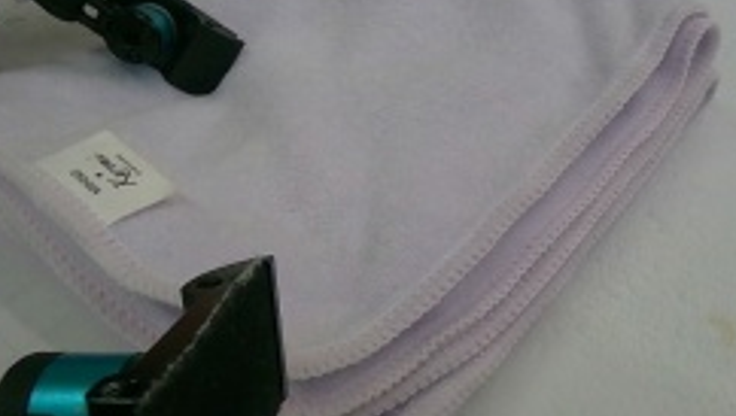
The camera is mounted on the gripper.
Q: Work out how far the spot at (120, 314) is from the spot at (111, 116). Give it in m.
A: 0.069 metres
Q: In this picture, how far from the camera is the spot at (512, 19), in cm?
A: 21.0 centimetres
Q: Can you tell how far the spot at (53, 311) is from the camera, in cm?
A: 19.5 centimetres
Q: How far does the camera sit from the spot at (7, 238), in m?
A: 0.220 metres
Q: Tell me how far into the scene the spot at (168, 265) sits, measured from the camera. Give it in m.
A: 0.170 metres
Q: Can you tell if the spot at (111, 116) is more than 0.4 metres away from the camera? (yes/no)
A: No
